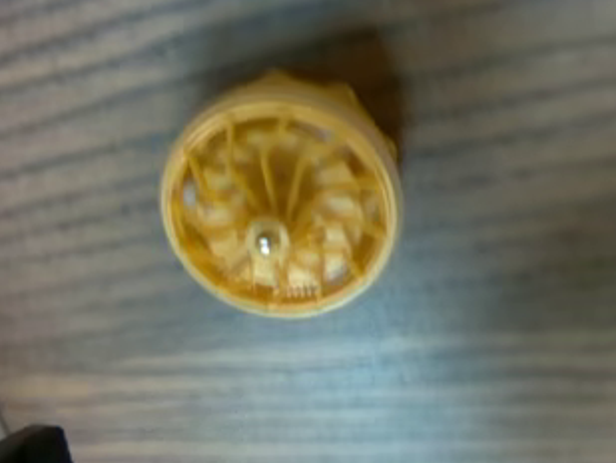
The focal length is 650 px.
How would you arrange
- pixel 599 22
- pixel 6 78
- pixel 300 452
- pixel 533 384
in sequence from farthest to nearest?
pixel 300 452 > pixel 533 384 > pixel 6 78 > pixel 599 22

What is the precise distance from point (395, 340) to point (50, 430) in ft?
0.33

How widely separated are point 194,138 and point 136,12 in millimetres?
36

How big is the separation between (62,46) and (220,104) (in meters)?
0.05

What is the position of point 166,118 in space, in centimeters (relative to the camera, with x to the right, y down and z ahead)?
(-3.3, -2.7, 15.6)

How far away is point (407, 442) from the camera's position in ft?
0.63

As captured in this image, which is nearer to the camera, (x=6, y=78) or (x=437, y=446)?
(x=6, y=78)

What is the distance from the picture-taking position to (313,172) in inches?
5.20

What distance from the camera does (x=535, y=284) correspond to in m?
0.16

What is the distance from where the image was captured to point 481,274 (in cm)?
16.4

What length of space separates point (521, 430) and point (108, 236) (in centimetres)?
12.8

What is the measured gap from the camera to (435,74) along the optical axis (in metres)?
0.14

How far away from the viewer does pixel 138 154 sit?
16.1cm

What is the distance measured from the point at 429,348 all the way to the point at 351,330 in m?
0.02

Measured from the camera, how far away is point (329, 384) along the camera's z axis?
0.19 metres

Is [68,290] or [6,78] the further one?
[68,290]

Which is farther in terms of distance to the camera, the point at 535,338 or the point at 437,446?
the point at 437,446

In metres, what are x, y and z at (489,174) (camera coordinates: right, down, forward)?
(0.044, -0.014, 0.152)

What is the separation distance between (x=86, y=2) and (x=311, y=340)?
0.10 m

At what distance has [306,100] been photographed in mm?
129

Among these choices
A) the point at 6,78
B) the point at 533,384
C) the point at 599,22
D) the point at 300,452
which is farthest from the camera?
the point at 300,452

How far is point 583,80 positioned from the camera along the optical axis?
139 millimetres

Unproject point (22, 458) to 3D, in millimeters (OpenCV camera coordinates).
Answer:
(-37, 30, 88)
